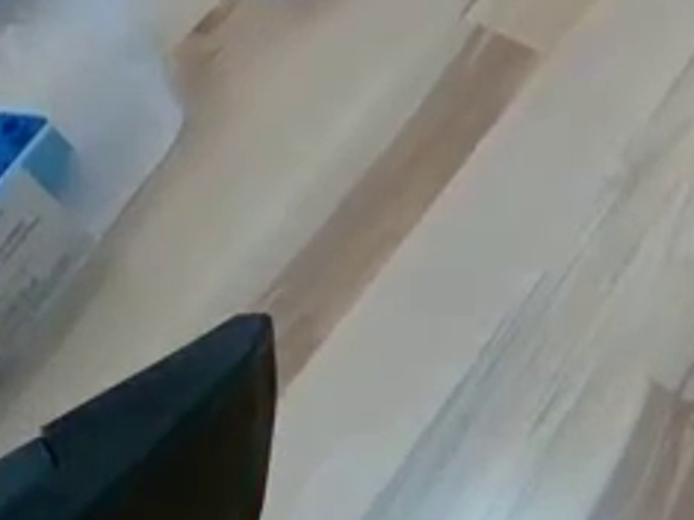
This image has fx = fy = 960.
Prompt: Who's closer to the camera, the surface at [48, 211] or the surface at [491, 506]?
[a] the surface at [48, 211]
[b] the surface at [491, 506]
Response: b

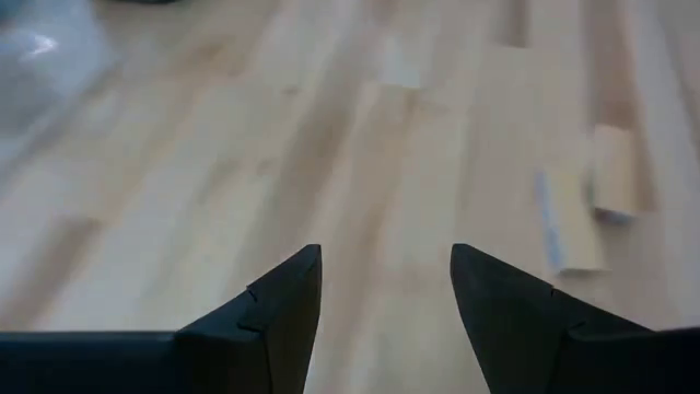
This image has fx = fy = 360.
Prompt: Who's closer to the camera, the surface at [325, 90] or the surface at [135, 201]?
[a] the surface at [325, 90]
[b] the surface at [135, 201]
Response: b

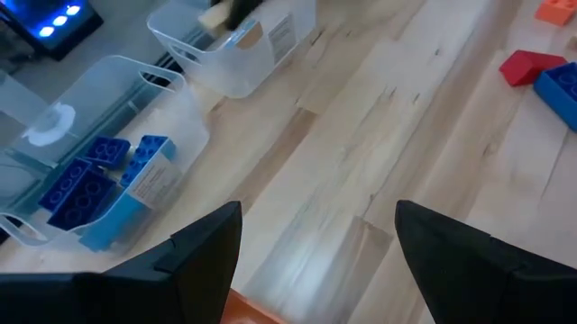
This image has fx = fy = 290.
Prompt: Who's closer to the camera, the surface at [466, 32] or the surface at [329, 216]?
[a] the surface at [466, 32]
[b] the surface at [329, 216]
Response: b

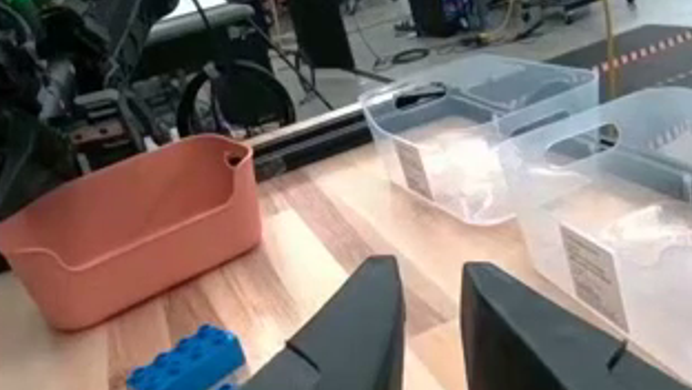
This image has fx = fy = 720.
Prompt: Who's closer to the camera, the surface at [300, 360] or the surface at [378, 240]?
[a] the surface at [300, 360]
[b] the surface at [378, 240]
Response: a

